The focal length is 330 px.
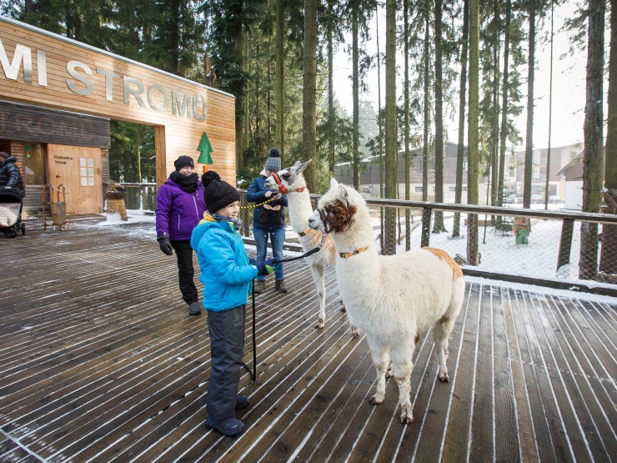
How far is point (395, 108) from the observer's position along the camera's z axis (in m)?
9.09

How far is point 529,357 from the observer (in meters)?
3.03

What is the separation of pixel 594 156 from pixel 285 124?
57.4ft

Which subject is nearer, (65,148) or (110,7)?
(65,148)

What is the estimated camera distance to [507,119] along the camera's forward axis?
54.5ft

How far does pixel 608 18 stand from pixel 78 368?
13715 millimetres

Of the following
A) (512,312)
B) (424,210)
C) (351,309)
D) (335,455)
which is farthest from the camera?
(424,210)

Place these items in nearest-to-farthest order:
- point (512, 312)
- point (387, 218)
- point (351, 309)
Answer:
point (351, 309) < point (512, 312) < point (387, 218)

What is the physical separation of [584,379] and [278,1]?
12.3 meters

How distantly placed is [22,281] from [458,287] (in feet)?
20.4

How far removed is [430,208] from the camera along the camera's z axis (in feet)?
18.6

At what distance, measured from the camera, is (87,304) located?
4254 millimetres

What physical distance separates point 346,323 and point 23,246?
26.4 ft

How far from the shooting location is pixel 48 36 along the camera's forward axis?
19.4 feet

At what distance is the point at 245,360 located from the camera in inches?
116

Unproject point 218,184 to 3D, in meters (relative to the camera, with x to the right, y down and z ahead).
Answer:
(-0.55, -0.29, 2.01)

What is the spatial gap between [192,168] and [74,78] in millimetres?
4637

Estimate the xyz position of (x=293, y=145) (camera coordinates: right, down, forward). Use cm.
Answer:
(-105, -586, 2224)

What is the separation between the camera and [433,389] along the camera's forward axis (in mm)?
2548

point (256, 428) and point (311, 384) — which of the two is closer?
point (256, 428)

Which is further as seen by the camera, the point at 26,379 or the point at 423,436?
the point at 26,379

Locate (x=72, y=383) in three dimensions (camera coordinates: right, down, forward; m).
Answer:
(-1.86, 1.20, 2.57)

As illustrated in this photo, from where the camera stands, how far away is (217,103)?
382 inches
